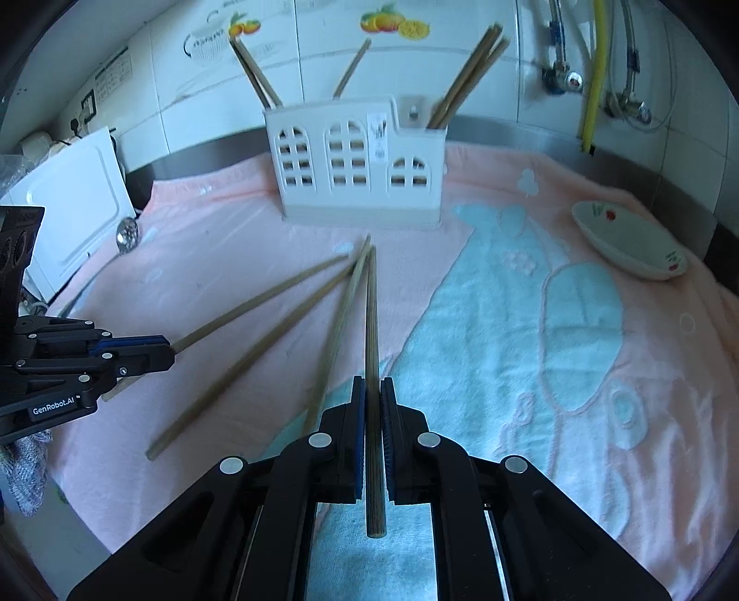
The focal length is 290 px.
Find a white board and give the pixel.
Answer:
(69, 217)

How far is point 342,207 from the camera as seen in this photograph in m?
0.296

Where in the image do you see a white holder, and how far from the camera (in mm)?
[360,170], 263 mm

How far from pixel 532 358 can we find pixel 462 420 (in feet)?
0.224

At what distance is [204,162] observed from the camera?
1.360ft

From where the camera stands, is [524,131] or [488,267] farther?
[524,131]

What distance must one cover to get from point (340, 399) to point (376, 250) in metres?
0.156

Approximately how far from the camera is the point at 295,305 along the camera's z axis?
0.706 feet

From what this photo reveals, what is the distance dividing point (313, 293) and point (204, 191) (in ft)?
1.339

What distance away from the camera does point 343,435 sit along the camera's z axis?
3.22 inches

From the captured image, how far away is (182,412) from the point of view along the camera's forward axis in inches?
5.85

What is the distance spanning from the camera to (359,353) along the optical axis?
0.179 meters

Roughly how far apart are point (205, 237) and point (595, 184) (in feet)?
1.871

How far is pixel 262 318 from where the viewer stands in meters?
0.207

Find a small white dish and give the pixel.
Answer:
(628,241)

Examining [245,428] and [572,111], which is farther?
[572,111]

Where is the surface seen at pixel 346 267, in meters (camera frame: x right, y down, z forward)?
(-0.020, -0.041, 0.247)

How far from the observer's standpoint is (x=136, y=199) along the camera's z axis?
48.0 cm

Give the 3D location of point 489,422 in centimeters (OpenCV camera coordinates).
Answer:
(6.6, 5.9, 13.8)

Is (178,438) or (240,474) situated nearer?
(240,474)
